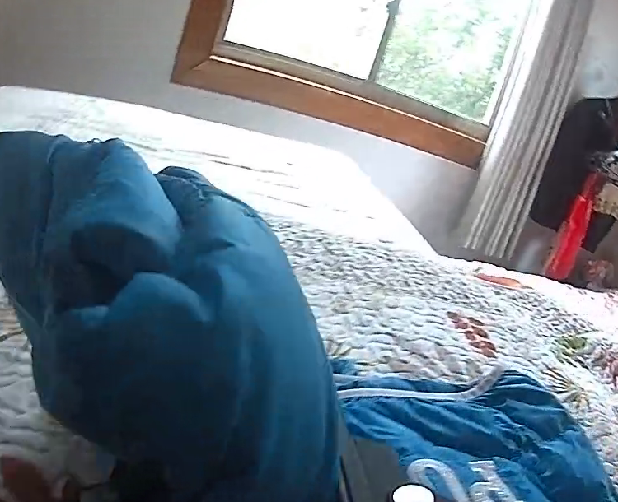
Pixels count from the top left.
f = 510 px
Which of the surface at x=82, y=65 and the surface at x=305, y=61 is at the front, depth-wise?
surface at x=82, y=65
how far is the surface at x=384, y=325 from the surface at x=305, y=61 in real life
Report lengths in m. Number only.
1.79
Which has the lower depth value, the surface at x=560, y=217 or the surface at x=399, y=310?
surface at x=399, y=310
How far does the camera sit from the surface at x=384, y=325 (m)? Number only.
0.56
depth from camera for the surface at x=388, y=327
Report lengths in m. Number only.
0.55
